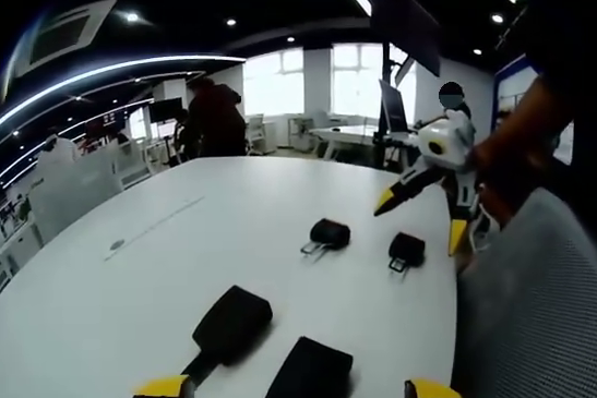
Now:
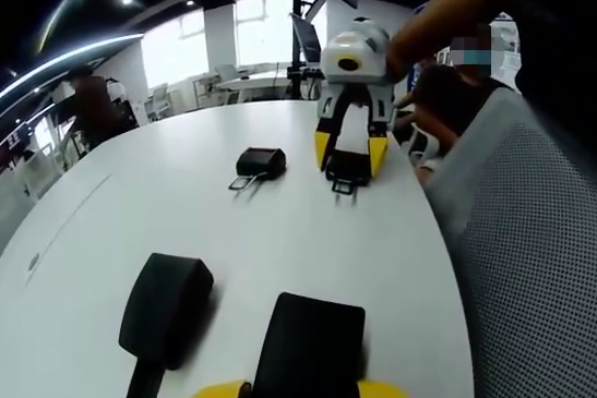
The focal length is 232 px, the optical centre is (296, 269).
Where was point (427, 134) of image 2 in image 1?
[490, 217]
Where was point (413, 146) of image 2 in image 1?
[478, 227]
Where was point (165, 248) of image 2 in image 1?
[242, 280]
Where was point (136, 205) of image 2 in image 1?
[223, 236]
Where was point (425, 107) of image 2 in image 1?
[492, 188]
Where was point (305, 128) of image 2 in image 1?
[376, 202]
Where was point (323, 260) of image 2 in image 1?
[355, 323]
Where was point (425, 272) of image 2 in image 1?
[431, 350]
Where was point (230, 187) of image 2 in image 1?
[302, 249]
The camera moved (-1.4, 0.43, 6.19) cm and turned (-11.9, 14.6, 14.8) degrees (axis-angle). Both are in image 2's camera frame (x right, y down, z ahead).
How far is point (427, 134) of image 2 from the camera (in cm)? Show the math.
In image 1: (490, 217)
Lens distortion: too large to triangulate
Estimated depth ≈ 69.5 cm
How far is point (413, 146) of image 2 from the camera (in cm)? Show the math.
In image 1: (478, 227)
Lens distortion: too large to triangulate
Estimated depth ≈ 83.8 cm
